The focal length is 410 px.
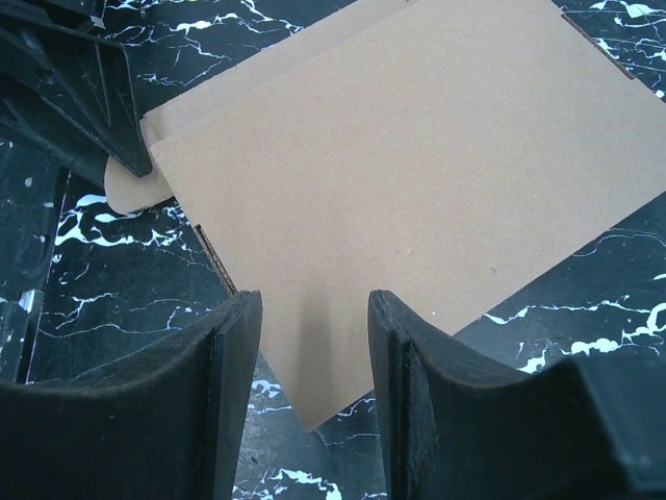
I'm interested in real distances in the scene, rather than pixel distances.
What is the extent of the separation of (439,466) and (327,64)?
0.235m

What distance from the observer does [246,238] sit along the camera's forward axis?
0.711ft

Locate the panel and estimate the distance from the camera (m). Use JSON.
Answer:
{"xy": [415, 155], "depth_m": 0.226}

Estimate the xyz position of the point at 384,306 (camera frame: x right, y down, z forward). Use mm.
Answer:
(16, 16, 127)

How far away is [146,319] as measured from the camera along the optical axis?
270 mm

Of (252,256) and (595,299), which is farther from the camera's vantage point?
(595,299)

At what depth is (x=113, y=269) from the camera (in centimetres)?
28.2

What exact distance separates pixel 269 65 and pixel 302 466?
0.268m

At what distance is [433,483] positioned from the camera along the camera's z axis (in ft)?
0.247

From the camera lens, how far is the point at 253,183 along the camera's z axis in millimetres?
226

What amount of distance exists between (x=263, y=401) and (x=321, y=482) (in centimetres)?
5.7

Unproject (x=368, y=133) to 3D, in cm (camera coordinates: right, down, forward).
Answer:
(2.0, -6.8, 23.2)

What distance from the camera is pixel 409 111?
0.235 m

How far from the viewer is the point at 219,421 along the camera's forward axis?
0.329 feet

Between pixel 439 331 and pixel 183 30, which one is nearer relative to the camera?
pixel 439 331

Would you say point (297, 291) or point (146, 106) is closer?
point (297, 291)

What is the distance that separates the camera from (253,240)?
21.6 cm

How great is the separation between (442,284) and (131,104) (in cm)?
22.6
